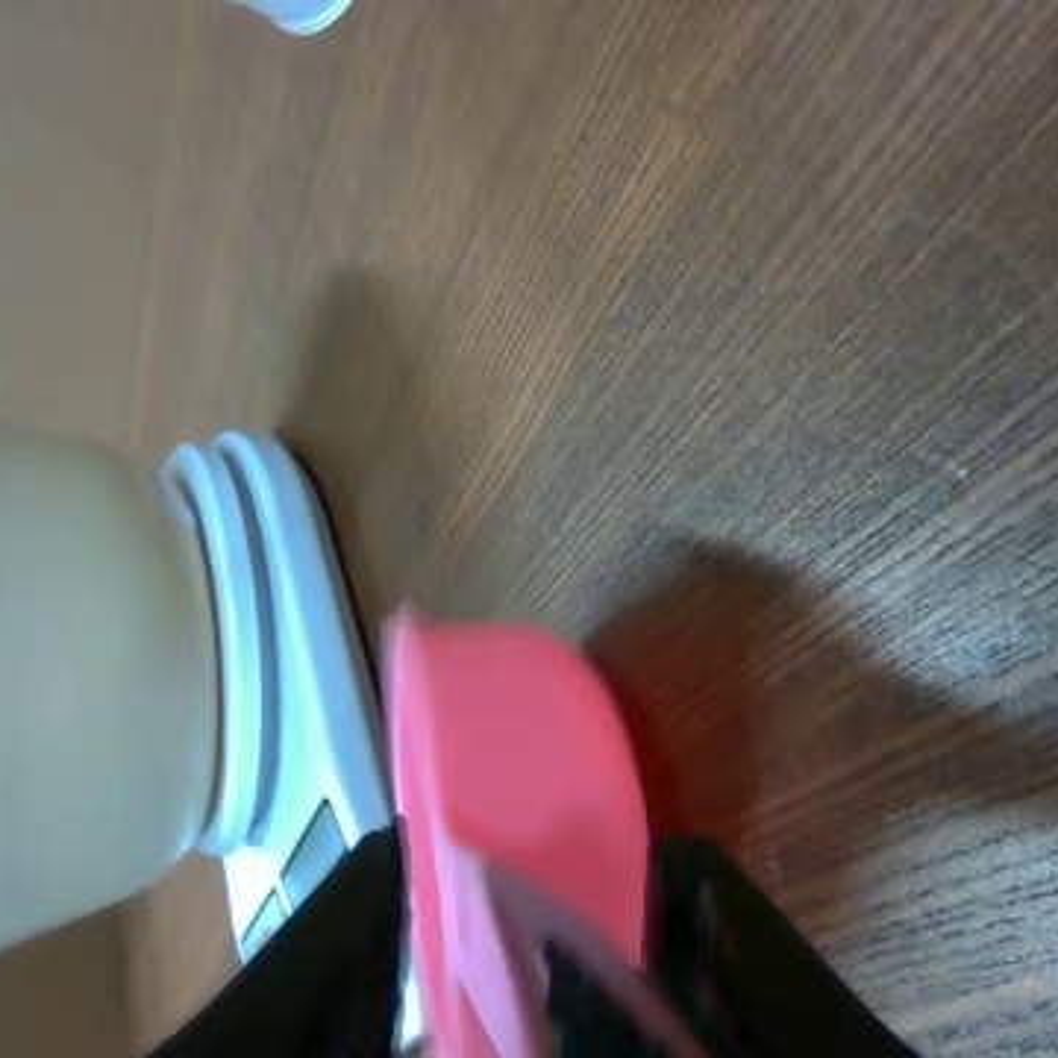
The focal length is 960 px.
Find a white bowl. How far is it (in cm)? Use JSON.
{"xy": [92, 677], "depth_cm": 24.8}
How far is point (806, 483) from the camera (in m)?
0.133
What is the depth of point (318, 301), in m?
0.311
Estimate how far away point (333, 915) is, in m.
0.073
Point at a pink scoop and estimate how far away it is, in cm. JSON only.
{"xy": [515, 715], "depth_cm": 14.1}
